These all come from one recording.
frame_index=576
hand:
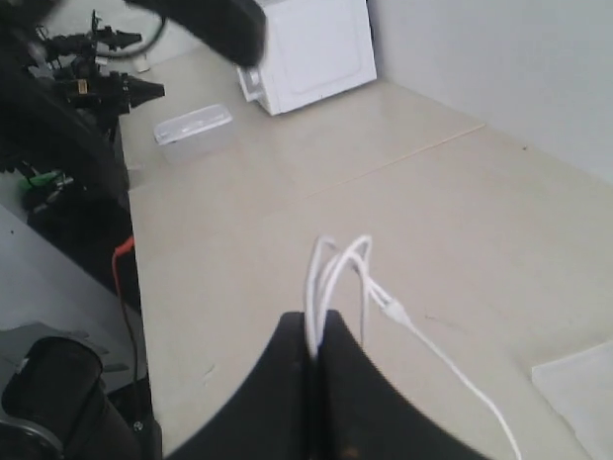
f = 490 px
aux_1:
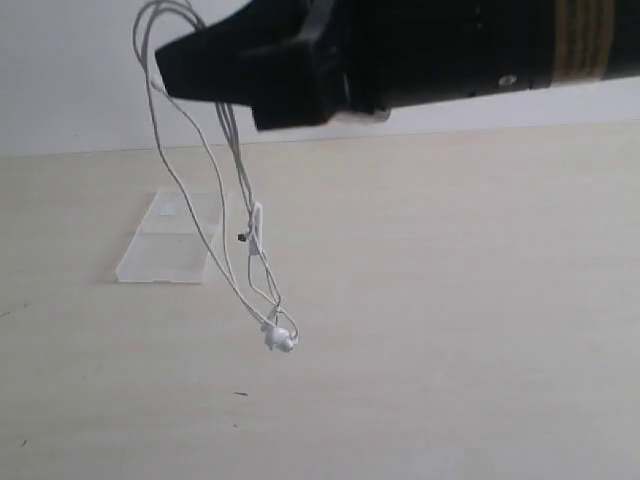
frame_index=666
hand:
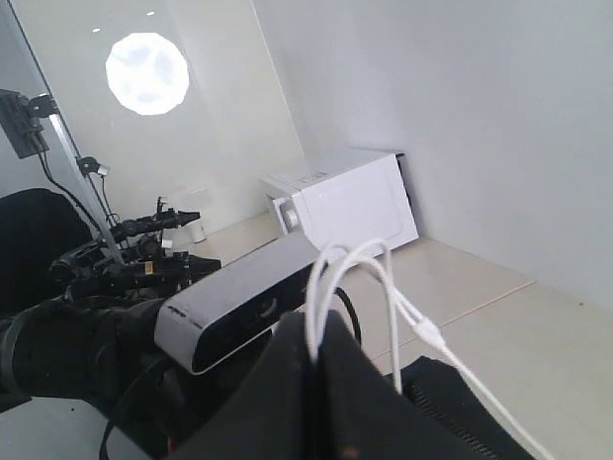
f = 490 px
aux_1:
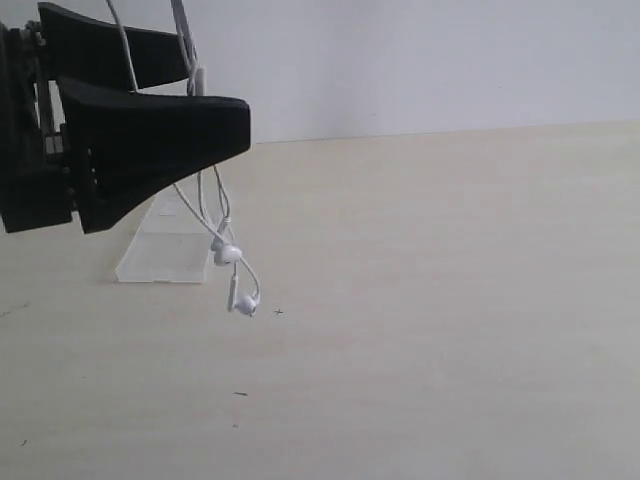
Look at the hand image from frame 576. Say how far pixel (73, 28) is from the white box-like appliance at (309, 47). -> about 119.9 centimeters
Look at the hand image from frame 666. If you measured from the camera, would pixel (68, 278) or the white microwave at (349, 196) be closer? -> the white microwave at (349, 196)
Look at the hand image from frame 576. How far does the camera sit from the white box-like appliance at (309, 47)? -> about 115.8 centimeters
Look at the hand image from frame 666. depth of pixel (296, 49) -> about 175.8 centimeters
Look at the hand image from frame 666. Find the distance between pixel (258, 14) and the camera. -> about 202.7 centimeters
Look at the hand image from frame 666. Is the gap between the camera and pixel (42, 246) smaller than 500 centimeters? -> yes
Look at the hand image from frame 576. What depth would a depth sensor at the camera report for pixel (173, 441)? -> about 54.8 centimeters
